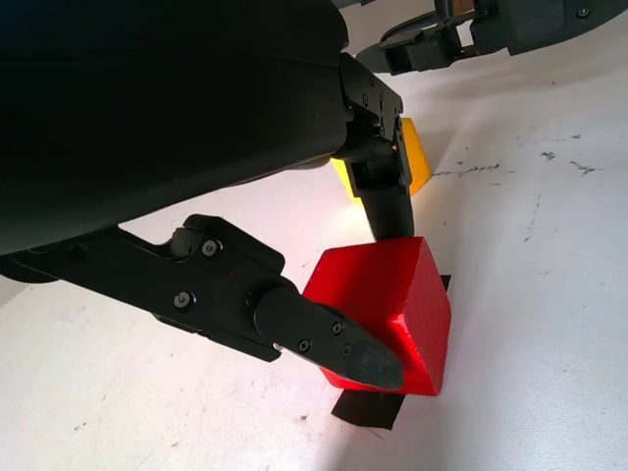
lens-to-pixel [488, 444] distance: 0.13 m
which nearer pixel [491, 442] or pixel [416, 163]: Pixel [491, 442]
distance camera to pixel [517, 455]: 0.12 m
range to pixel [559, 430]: 0.12 m
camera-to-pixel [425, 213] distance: 0.24 m
